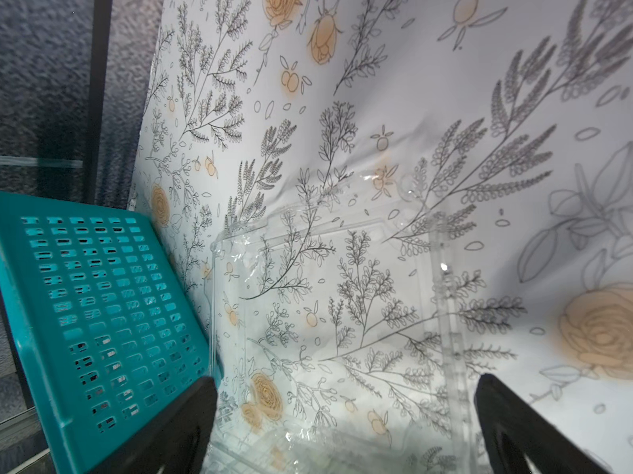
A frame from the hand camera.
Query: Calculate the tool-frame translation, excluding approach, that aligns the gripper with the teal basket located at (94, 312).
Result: 18.9 cm left, then 4.8 cm down
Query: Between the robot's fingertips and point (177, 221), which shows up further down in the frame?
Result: the robot's fingertips
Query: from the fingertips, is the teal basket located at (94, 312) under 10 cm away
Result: nope
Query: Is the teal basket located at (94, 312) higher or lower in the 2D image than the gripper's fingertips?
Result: higher
